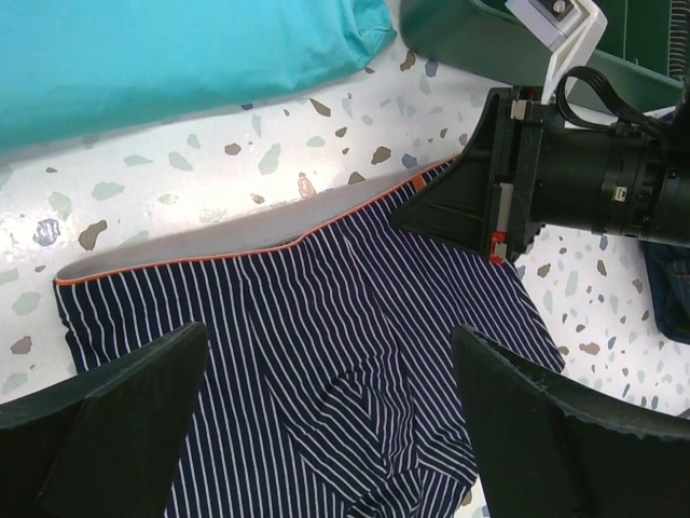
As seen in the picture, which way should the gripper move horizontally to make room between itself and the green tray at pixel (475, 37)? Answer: left
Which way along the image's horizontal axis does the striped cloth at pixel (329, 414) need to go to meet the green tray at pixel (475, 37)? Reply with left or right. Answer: right
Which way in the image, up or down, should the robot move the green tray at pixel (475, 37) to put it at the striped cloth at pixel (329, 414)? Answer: down
